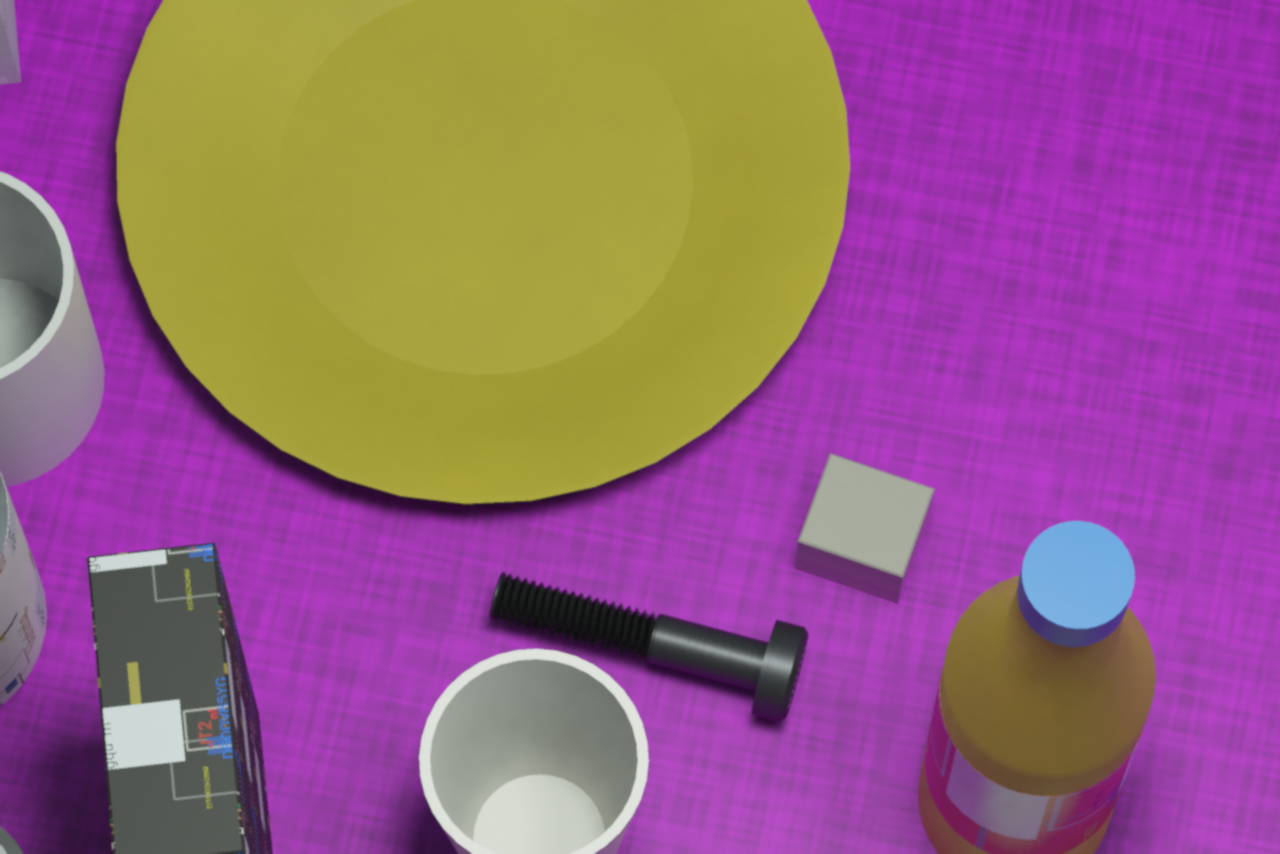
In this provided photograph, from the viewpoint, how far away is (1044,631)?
1330 mm

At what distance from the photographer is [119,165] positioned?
1.584 meters

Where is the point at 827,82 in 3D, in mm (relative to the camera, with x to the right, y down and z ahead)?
(60, -110, 1594)

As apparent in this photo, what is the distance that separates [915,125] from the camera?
161.5 centimetres

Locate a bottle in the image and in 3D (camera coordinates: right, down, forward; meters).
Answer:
(1039, 703), at (0.110, 0.076, 1.377)

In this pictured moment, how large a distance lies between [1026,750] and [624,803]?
0.459 ft

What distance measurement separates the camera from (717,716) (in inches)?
61.04

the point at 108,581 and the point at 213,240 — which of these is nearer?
the point at 108,581

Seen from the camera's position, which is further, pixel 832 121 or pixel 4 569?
pixel 832 121

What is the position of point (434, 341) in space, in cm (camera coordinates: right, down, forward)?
(-6.5, -2.7, 158.6)

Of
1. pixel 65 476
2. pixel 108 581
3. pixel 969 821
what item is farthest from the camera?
pixel 65 476

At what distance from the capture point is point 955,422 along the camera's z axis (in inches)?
62.29

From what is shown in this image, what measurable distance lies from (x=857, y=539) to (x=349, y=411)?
0.545ft

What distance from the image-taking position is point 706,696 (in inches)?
61.12

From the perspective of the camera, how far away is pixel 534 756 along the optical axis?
5.006 ft

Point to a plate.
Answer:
(482, 224)

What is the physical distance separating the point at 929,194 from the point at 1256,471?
0.455 ft

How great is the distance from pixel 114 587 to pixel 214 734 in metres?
0.051

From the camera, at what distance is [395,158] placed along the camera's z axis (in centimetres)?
160.7
